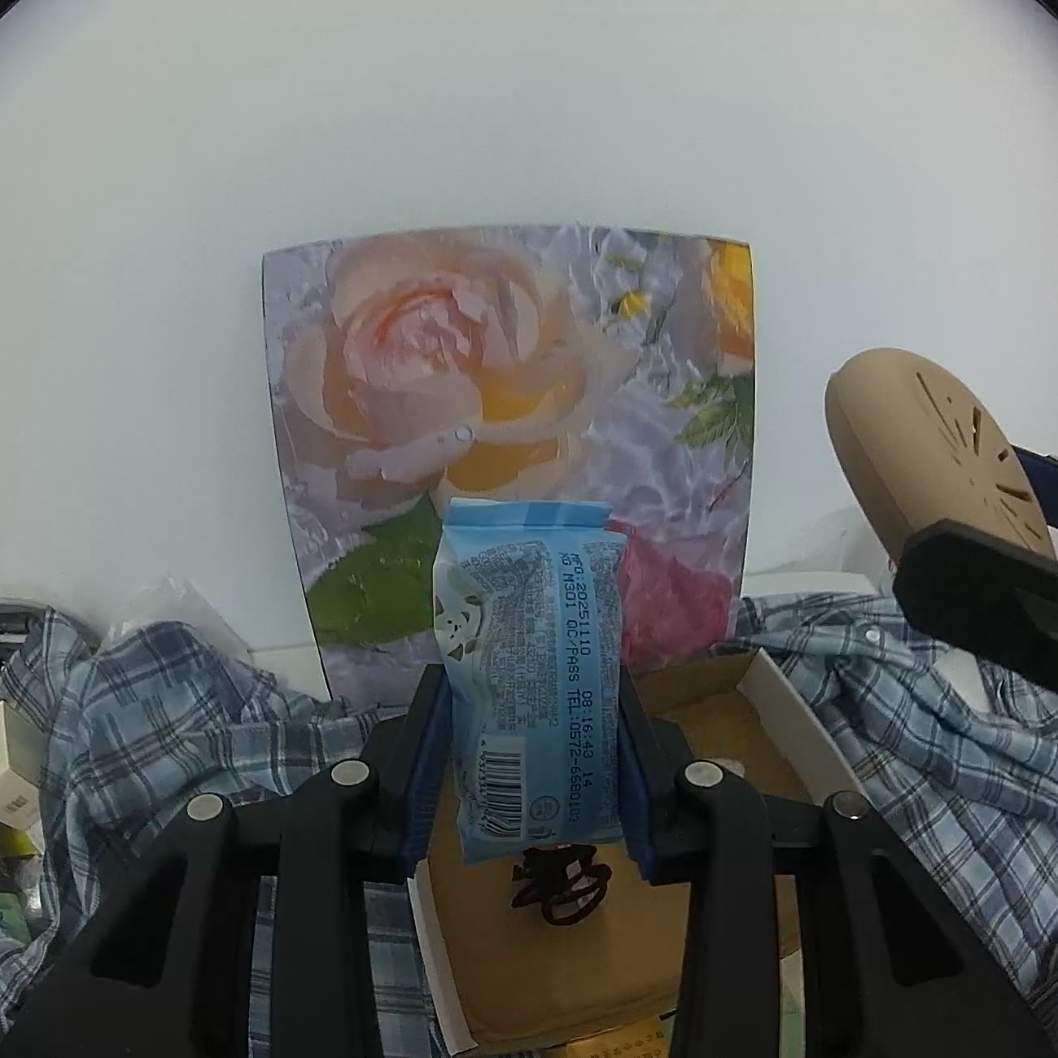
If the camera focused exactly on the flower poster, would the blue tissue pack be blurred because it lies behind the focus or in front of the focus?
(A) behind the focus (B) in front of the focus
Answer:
B
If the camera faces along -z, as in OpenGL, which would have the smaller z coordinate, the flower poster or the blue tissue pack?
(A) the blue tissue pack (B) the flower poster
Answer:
B
